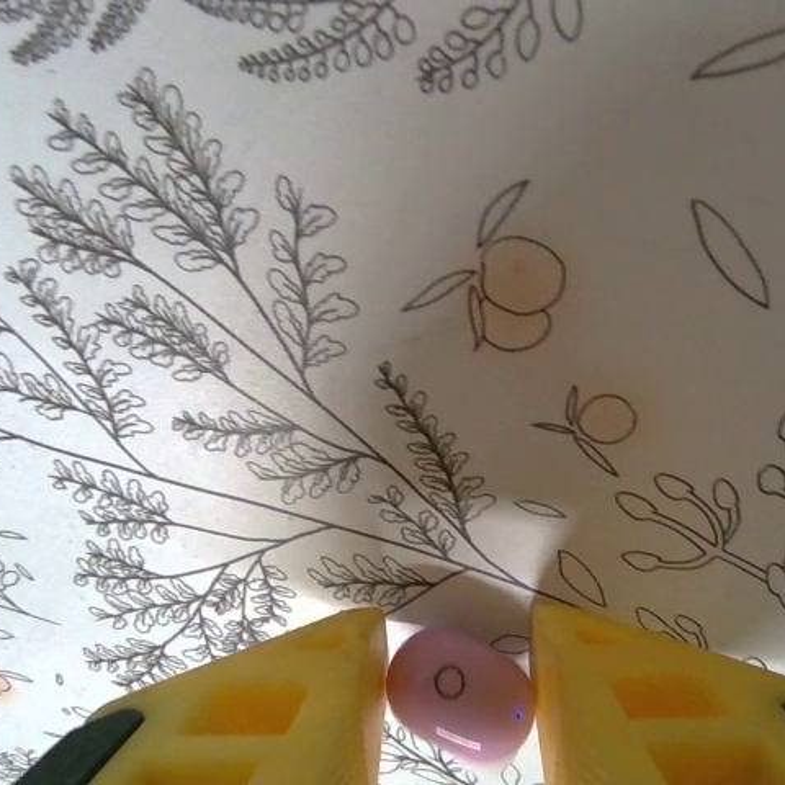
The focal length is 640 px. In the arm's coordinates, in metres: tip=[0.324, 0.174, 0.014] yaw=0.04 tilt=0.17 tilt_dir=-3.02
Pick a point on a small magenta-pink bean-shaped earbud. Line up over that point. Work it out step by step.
Small magenta-pink bean-shaped earbud: at (458, 694)
Spot straight below the gripper: (459, 635)
Error right in the picture ≈ 0.001 m
Error up in the picture ≈ -0.005 m
Picture right, in the arm's axes = (cos(yaw), sin(yaw)) = (cos(0.04), sin(0.04)) = (0.999, 0.040)
Picture up, in the arm's axes = (-sin(yaw), cos(yaw)) = (-0.040, 0.999)
Move = error right · picture right + error up · picture up = 0.001 · (0.999, 0.040) + (-0.005) · (-0.040, 0.999) = (0.001, -0.005) m
New position = tip + move = (0.324, 0.174) + (0.001, -0.005) = (0.325, 0.169) m
Length of the move = √(0.001² + (-0.005)²) = 0.005 m
Lined up to begin with (within 0.02 m)? 0.005 < 0.02, so yes
